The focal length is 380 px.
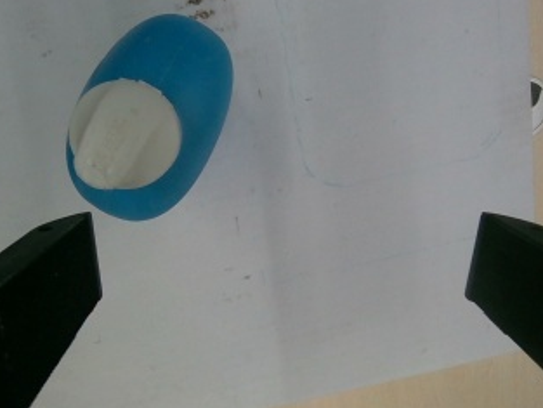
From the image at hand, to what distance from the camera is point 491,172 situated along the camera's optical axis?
340 mm

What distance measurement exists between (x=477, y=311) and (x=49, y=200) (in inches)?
15.40

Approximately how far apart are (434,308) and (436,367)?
0.062m

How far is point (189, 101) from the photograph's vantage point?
0.423 feet

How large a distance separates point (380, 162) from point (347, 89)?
0.218ft

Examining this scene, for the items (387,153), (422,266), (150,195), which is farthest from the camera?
(422,266)

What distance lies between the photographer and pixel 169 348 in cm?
32.6

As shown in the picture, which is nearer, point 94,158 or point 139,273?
point 94,158

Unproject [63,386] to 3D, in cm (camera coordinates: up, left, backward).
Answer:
(-16.0, 18.3, -31.8)

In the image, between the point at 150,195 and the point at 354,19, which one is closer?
the point at 150,195

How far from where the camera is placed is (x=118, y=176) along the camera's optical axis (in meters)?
0.104

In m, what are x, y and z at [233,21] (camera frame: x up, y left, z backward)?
(0.139, 0.029, -0.285)

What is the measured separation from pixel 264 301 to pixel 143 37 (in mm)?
249

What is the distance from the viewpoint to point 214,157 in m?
0.301

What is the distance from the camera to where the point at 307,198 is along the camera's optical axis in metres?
0.320

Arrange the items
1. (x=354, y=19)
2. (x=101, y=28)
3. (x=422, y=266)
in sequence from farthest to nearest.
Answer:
(x=422, y=266) → (x=354, y=19) → (x=101, y=28)

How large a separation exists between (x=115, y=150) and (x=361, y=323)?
0.996 feet

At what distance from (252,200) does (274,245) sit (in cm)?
4.4

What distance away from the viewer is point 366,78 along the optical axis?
30.8 cm

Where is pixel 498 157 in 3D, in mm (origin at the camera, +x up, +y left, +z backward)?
(41, -196, -338)

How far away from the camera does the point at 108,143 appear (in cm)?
10.2

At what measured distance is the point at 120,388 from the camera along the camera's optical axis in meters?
0.326
